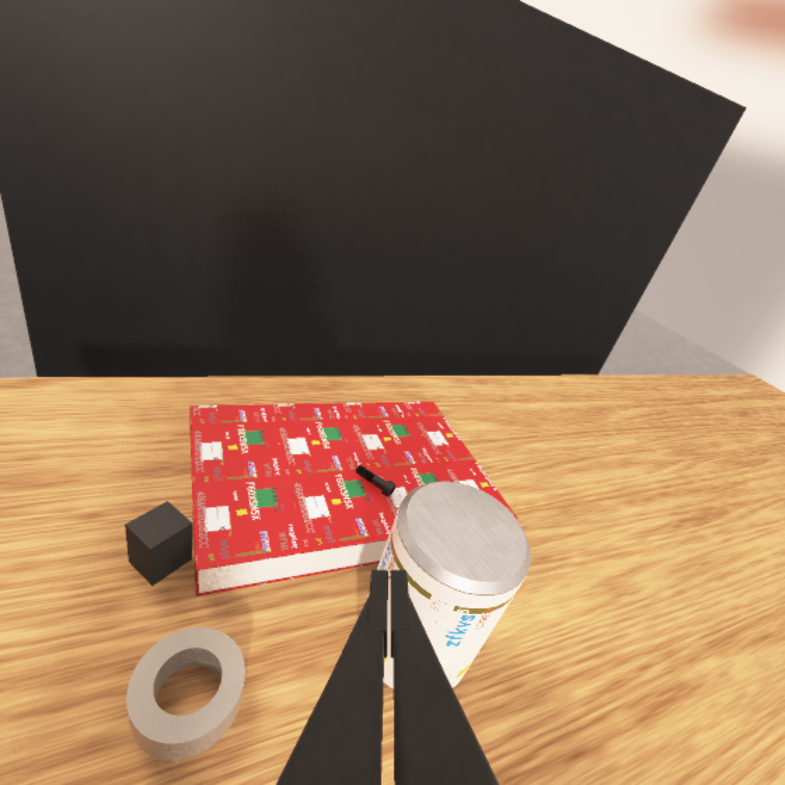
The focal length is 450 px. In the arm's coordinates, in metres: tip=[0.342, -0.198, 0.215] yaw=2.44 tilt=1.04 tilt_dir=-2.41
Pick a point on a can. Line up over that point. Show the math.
Can: pixel (456, 568)
Going straight down, the gripper lands at: (318, 765)
Offset right in the picture ~ 0.043 m
Offset up in the picture ~ 0.044 m
Picture right, in the arm's axes = (cos(yaw), sin(yaw)) = (cos(2.44), sin(2.44)) = (-0.764, 0.645)
Picture up, in the arm's axes = (-sin(yaw), cos(yaw)) = (-0.645, -0.764)
Move = offset right * picture right + offset up * picture up = 0.043 * (-0.764, 0.645) + 0.044 * (-0.645, -0.764) = (-0.061, -0.006) m
Target = tip + move = (0.342, -0.198) + (-0.061, -0.006) = (0.281, -0.204) m
Length of the move = sqrt((-0.061)**2 + (-0.006)**2) = 0.061 m
Already lined up (within 0.02 m)? 0.061 >= 0.02, so no
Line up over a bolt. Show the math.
Bolt: pixel (376, 481)
Going straight down, the gripper lands at: (318, 765)
Offset right in the picture ~ 0.016 m
Offset up in the picture ~ 0.173 m
Picture right, in the arm's axes = (cos(yaw), sin(yaw)) = (cos(2.44), sin(2.44)) = (-0.764, 0.645)
Picture up, in the arm's axes = (-sin(yaw), cos(yaw)) = (-0.645, -0.764)
Move = offset right * picture right + offset up * picture up = 0.016 * (-0.764, 0.645) + 0.173 * (-0.645, -0.764) = (-0.124, -0.122) m
Target = tip + move = (0.342, -0.198) + (-0.124, -0.122) = (0.218, -0.320) m
Length of the move = sqrt((-0.124)**2 + (-0.122)**2) = 0.174 m
Already lined up (within 0.02 m)? 0.174 >= 0.02, so no
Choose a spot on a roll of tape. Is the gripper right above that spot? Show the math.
Roll of tape: pixel (201, 725)
Going straight down, the gripper lands at: (318, 765)
Offset right in the picture ~ -0.061 m
Offset up in the picture ~ 0.005 m
Picture right, in the arm's axes = (cos(yaw), sin(yaw)) = (cos(2.44), sin(2.44)) = (-0.764, 0.645)
Picture up, in the arm's axes = (-sin(yaw), cos(yaw)) = (-0.645, -0.764)
Move = offset right * picture right + offset up * picture up = -0.061 * (-0.764, 0.645) + 0.005 * (-0.645, -0.764) = (0.043, -0.043) m
Target = tip + move = (0.342, -0.198) + (0.043, -0.043) = (0.385, -0.241) m
Length of the move = sqrt(0.043**2 + (-0.043)**2) = 0.061 m
Lined up (within 0.02 m)? 0.061 >= 0.02, so no
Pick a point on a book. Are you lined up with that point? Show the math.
Book: pixel (309, 485)
Going straight down, the gripper lands at: (318, 765)
Offset right in the picture ~ -0.035 m
Offset up in the picture ~ 0.165 m
Picture right, in the arm's axes = (cos(yaw), sin(yaw)) = (cos(2.44), sin(2.44)) = (-0.764, 0.645)
Picture up, in the arm's axes = (-sin(yaw), cos(yaw)) = (-0.645, -0.764)
Move = offset right * picture right + offset up * picture up = -0.035 * (-0.764, 0.645) + 0.165 * (-0.645, -0.764) = (-0.080, -0.149) m
Target = tip + move = (0.342, -0.198) + (-0.080, -0.149) = (0.262, -0.347) m
Length of the move = sqrt((-0.080)**2 + (-0.149)**2) = 0.169 m
Lined up (within 0.02 m)? 0.169 >= 0.02, so no
